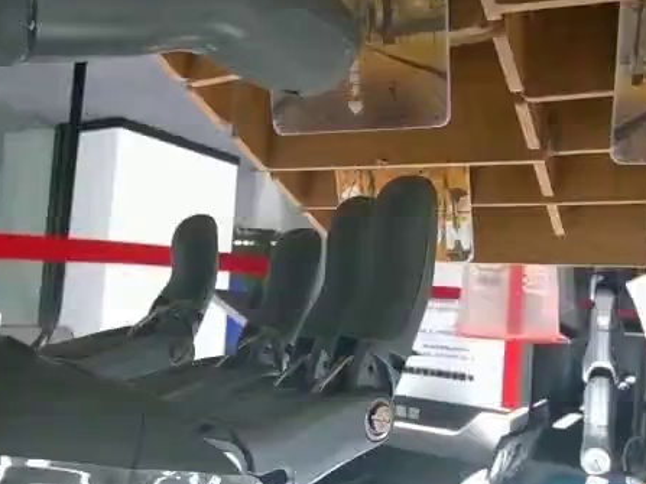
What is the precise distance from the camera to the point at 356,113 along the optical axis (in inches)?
7.00

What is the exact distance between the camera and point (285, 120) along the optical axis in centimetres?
18.6

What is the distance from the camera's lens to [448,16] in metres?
0.161

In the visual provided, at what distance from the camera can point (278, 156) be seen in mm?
236

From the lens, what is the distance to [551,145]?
19.3cm

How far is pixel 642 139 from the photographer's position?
0.518ft

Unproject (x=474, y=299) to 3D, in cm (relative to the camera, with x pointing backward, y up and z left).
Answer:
(-50.3, -4.7, -12.4)

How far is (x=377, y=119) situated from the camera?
176 millimetres

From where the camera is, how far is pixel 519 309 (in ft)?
1.579

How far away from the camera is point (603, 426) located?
1841mm

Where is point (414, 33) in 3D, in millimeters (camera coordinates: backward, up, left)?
(-165, 54, -24)
